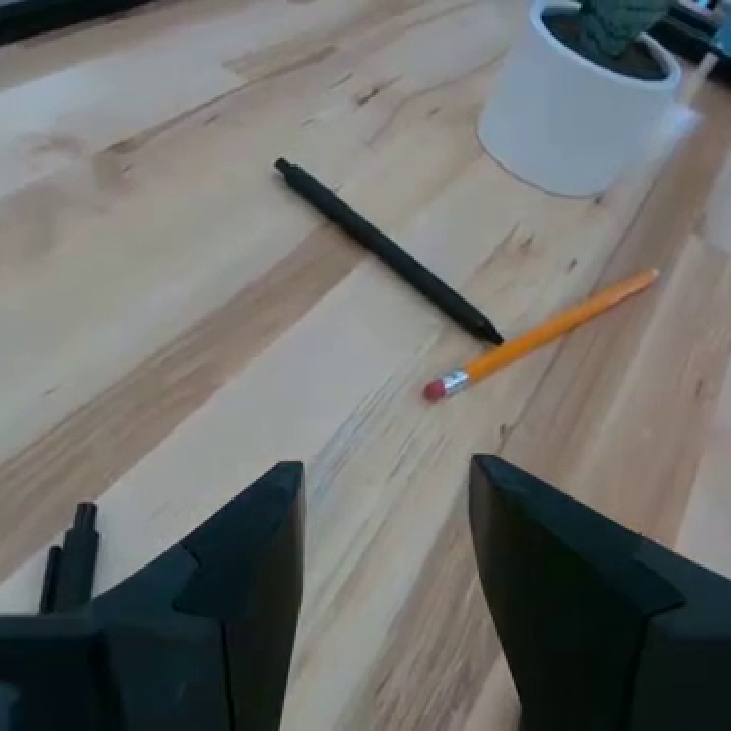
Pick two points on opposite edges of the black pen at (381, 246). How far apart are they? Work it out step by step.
Physical size ≈ 14.6 cm
Edges: (276, 162), (500, 343)
Size in the image = √((500 − 276)² + (343 − 162)²) = 288 px
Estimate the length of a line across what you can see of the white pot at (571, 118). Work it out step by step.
Physical size ≈ 9.5 cm
Edges: (502, 71), (652, 138)
Size in the image = √((652 − 502)² + (138 − 71)²) = 164 px
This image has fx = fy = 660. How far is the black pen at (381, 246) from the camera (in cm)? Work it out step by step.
Depth = focal length × physical size / size in the image = 660 × 14.6 / 288 = 33.5 cm
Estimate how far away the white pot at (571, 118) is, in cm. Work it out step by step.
Depth = focal length × physical size / size in the image = 660 × 9.5 / 164 = 38.2 cm
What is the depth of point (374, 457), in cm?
25.1
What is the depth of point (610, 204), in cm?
41.3
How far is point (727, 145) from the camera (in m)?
0.521
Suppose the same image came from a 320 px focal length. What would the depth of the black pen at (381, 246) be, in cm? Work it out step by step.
Depth = focal length × physical size / size in the image = 320 × 14.6 / 288 = 16.2 cm
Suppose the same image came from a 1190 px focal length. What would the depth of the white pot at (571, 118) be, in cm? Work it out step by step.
Depth = focal length × physical size / size in the image = 1190 × 9.5 / 164 = 68.9 cm
